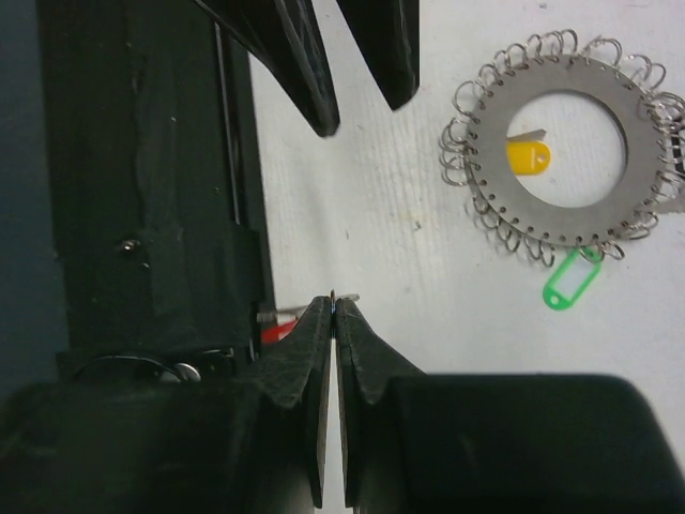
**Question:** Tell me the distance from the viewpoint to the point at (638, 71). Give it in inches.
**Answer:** The depth is 11.8 in.

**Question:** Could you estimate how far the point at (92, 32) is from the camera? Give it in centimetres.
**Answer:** The camera is 31.6 cm from the point at (92, 32).

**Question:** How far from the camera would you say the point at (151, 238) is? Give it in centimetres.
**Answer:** Roughly 30.3 cm.

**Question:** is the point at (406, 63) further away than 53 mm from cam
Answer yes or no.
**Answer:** Yes.

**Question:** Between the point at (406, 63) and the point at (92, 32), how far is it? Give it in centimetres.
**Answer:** That's roughly 30.8 cm.

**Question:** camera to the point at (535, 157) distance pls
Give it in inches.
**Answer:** It's roughly 11.6 in from the lens.

